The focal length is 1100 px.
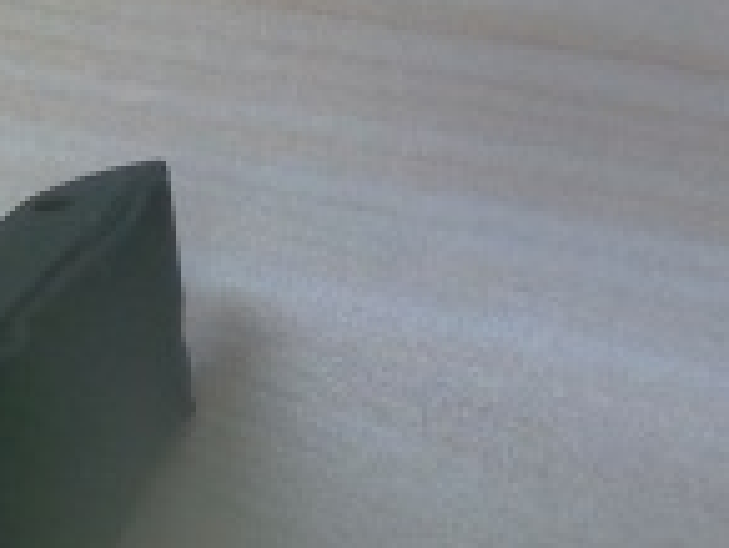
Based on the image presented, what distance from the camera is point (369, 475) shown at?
10.3 centimetres

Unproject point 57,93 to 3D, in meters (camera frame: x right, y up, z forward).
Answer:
(-0.033, 0.020, 0.123)

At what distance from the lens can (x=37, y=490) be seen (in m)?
0.074

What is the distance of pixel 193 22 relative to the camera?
124 millimetres

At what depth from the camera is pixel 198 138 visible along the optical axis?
119 mm

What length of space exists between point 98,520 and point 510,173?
0.053 metres

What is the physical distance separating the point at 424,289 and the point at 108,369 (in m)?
0.037

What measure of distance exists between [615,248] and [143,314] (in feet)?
0.153

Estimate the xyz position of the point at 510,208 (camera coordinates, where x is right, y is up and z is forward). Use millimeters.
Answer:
(15, 7, 110)

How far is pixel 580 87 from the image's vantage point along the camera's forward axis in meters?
0.115

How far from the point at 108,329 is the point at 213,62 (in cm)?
4.9

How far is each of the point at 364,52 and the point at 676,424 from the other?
5.2cm

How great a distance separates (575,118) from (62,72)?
5.6cm

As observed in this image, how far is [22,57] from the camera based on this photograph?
0.412 feet

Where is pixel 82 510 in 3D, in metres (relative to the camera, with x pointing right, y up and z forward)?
(-0.018, -0.016, 0.079)

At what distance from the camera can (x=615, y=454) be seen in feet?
0.327

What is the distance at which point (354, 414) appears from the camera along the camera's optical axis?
10.5 cm

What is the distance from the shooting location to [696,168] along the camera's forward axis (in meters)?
0.109

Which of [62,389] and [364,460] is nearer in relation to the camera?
[62,389]
